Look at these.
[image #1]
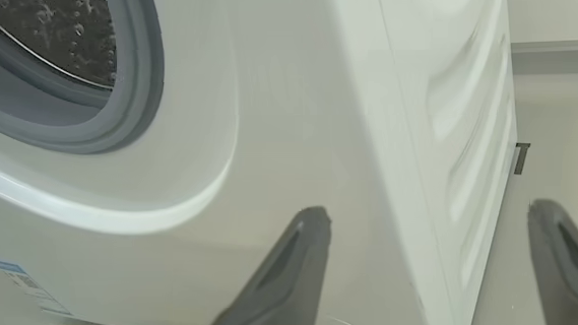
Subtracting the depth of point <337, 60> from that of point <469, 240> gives 23 cm.
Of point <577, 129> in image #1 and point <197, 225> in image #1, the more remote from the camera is point <577, 129> in image #1.
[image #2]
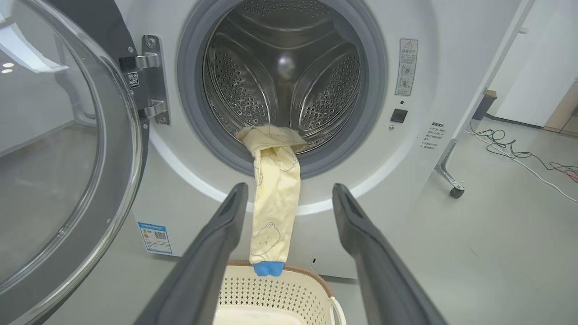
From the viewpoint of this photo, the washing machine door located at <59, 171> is 25 cm away.
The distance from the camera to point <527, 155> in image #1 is 72 cm.
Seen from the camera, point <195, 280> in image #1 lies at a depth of 52 cm.
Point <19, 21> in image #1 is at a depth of 55 cm.
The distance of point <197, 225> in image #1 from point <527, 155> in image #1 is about 52 cm.
